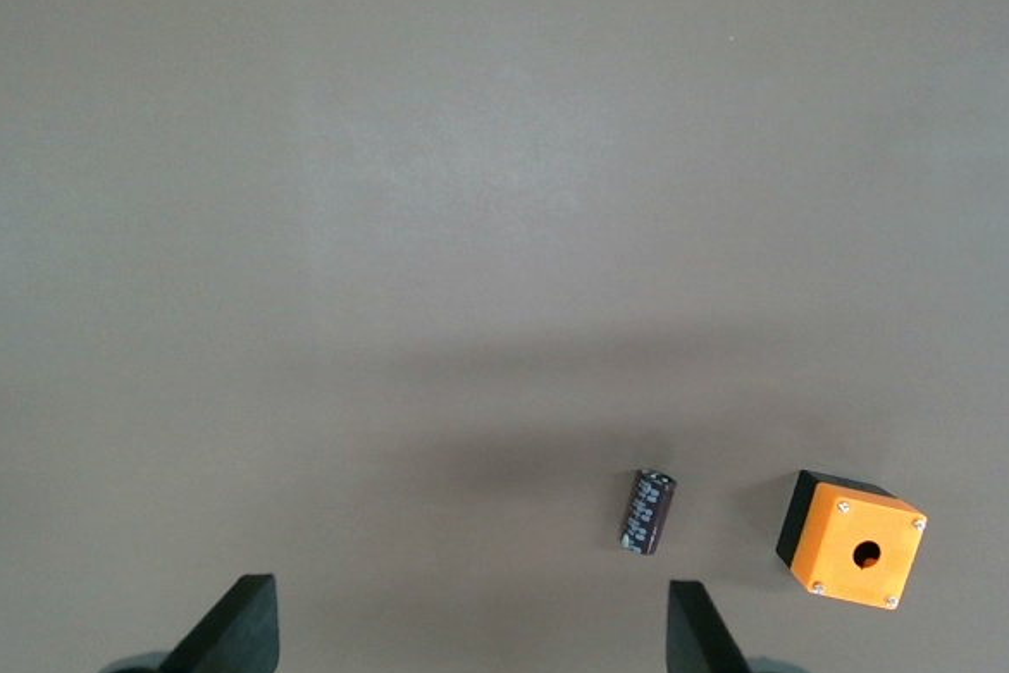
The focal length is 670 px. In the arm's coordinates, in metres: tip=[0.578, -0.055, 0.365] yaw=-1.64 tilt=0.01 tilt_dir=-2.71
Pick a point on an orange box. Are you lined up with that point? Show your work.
Orange box: pixel (849, 541)
Spot straight below the gripper: (501, 369)
Gap right in the picture ≈ 0.256 m
Gap up in the picture ≈ -0.125 m
Picture right, in the arm's axes = (cos(yaw), sin(yaw)) = (cos(-1.64), sin(-1.64)) = (-0.069, -0.998)
Picture up, in the arm's axes = (-sin(yaw), cos(yaw)) = (0.998, -0.069)
Move = gap right · picture right + gap up · picture up = 0.256 · (-0.069, -0.998) + (-0.125) · (0.998, -0.069) = (-0.142, -0.247) m
Target = tip + move = (0.578, -0.055) + (-0.142, -0.247) = (0.436, -0.302) m
Distance to move = √((-0.142)² + (-0.247)²) = 0.285 m
Lined up (within 0.02 m)? 0.285 ≥ 0.02, so no
